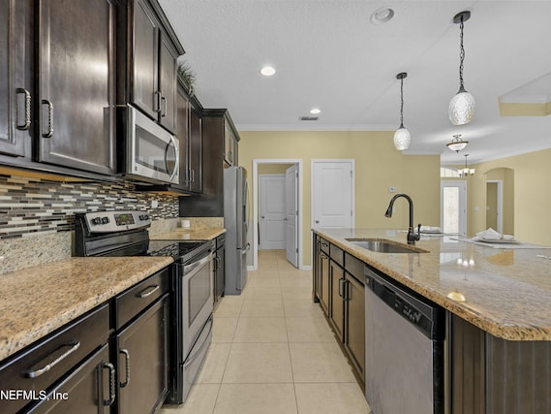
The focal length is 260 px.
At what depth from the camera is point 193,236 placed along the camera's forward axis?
8.23 feet

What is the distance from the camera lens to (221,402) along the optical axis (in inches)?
61.7

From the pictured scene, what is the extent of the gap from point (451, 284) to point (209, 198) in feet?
9.68

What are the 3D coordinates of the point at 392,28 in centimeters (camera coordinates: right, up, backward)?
(96, 147, -218)

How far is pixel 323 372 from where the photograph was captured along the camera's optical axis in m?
1.84

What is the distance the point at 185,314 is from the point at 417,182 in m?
6.77

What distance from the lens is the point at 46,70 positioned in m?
0.94

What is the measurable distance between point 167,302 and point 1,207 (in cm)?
85

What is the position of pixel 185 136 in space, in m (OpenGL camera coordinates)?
(-0.91, 0.71, -2.64)

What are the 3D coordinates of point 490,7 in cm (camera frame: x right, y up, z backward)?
(158, 146, -196)

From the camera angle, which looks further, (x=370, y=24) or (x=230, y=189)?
(x=230, y=189)

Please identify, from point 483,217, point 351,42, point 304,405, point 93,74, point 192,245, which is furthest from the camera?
point 483,217

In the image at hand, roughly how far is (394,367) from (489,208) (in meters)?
11.2

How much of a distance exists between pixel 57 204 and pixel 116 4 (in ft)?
3.67

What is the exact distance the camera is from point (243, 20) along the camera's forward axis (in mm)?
2080

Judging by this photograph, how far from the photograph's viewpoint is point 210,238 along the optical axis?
2.30 metres

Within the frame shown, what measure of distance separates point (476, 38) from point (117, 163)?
304 cm

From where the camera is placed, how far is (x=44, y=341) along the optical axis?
66cm

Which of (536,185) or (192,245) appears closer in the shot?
(192,245)

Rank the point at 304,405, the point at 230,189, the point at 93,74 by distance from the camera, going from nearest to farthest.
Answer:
the point at 93,74 → the point at 304,405 → the point at 230,189

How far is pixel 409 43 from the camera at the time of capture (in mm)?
2370

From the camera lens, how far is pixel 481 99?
3.73 meters

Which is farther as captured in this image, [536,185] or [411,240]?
[536,185]
